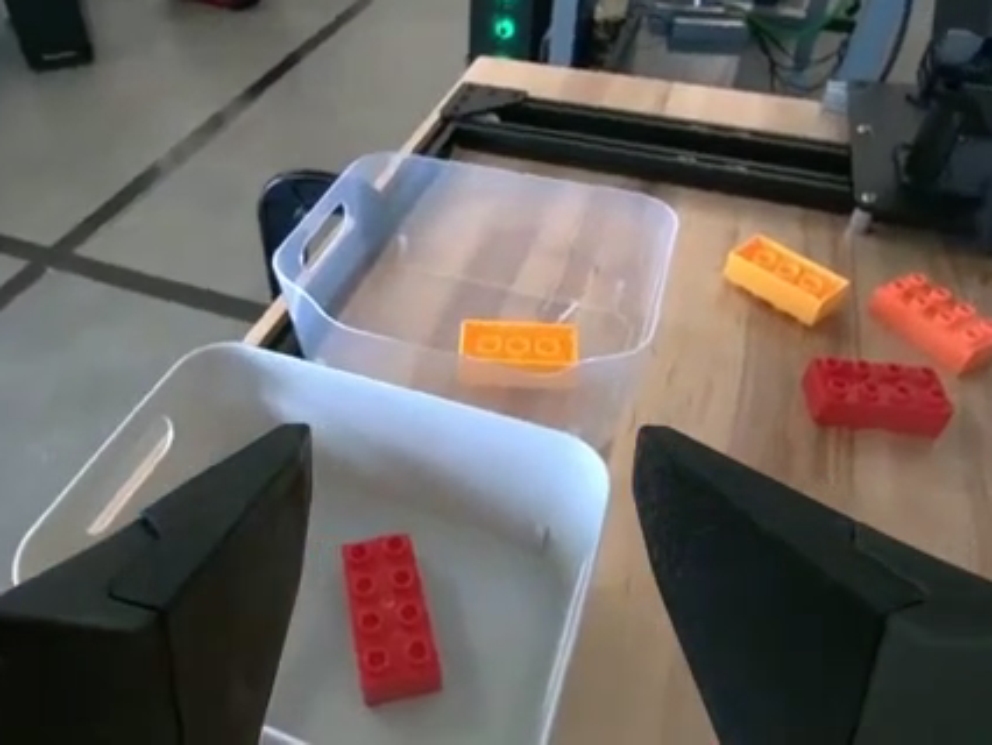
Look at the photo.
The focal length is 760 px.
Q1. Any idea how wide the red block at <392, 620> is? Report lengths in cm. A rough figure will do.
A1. about 3 cm

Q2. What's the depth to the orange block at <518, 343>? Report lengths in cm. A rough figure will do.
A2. about 41 cm

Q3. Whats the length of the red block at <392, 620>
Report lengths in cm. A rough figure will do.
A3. about 6 cm

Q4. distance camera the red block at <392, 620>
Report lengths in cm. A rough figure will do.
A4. about 30 cm

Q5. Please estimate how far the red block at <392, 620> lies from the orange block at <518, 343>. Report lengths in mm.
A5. about 167 mm

